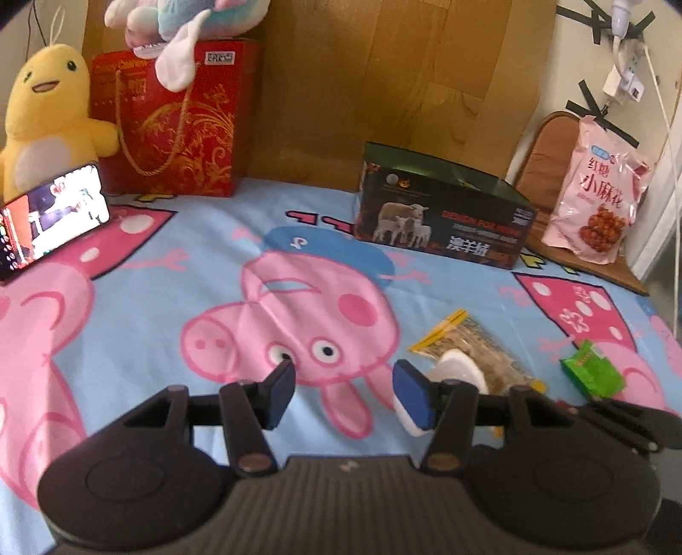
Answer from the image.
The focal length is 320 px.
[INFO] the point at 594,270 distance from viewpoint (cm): 40.0
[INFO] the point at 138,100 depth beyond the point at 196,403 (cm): 16.8
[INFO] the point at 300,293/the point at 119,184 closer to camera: point at 300,293
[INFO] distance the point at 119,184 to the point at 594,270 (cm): 70.6
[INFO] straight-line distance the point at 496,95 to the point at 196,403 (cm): 50.2
